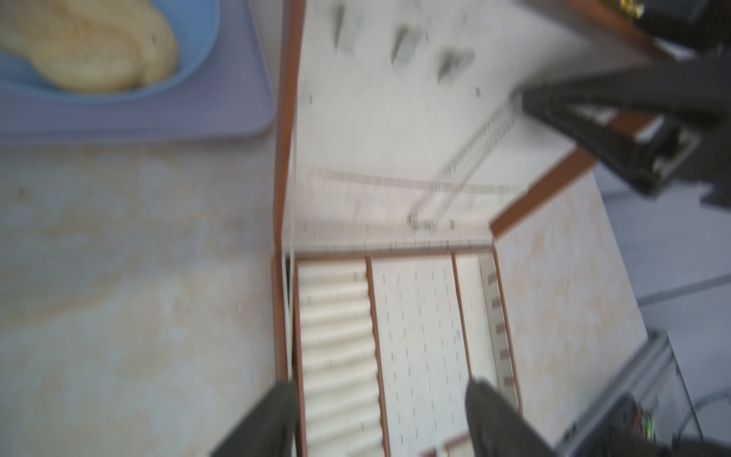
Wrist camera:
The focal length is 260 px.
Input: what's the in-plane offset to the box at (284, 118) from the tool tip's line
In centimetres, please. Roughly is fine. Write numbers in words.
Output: Left: four centimetres, up: eight centimetres.
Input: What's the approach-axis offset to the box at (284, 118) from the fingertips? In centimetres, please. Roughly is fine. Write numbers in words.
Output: Six centimetres.
